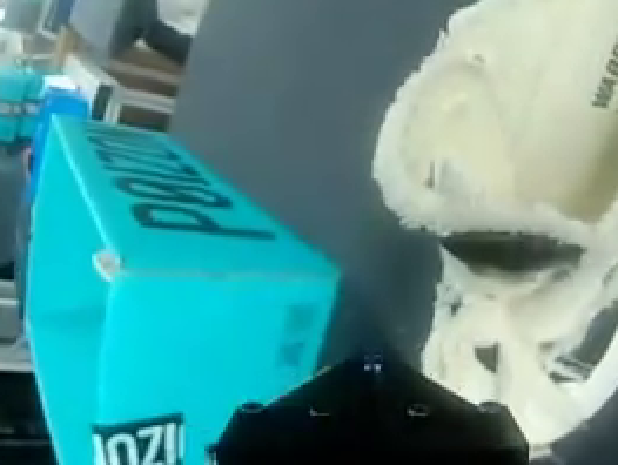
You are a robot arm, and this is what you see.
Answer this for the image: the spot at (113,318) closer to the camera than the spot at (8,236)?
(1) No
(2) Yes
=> 2
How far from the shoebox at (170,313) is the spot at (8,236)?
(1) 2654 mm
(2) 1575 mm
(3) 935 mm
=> 2
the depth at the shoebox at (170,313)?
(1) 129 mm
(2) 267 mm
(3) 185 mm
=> 2
